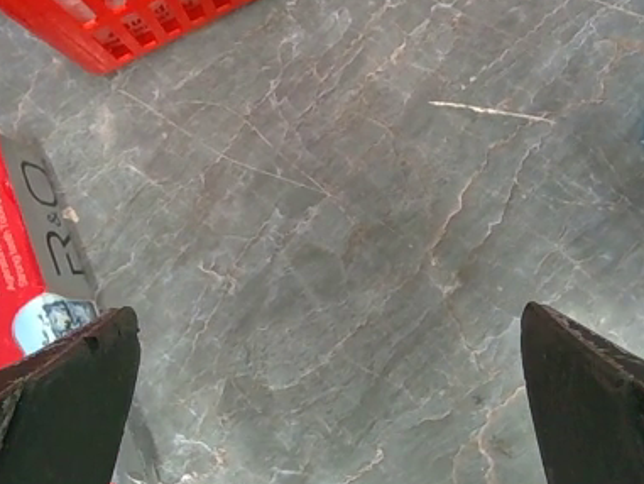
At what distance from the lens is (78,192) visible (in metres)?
0.355

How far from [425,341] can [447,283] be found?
0.032 metres

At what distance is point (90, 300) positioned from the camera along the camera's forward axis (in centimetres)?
33.1

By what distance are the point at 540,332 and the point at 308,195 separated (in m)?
0.228

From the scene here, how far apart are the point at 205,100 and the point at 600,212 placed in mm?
222

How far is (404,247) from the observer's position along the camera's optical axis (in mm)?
350

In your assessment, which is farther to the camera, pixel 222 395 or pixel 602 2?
pixel 602 2

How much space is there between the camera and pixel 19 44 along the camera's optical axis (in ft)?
1.201

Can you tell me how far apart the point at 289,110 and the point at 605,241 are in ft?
0.604

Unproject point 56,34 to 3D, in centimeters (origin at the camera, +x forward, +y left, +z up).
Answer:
(29.0, 11.6, 9.0)

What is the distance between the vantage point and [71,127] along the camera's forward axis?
35.9cm

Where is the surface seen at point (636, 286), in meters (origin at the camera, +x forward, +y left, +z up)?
(0.347, -0.167, -0.024)

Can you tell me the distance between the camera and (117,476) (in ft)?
1.001

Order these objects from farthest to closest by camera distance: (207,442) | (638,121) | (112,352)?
(638,121) → (207,442) → (112,352)

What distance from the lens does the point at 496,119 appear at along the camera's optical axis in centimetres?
36.0

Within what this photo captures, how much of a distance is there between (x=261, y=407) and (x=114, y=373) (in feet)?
0.699

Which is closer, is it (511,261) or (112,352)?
(112,352)

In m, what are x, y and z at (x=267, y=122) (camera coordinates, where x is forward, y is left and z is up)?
(0.360, 0.029, 0.065)

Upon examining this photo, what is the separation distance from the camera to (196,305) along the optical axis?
13.63 inches

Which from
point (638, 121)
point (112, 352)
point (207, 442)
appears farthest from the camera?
point (638, 121)

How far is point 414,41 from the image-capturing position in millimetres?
367

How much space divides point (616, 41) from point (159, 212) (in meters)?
0.270
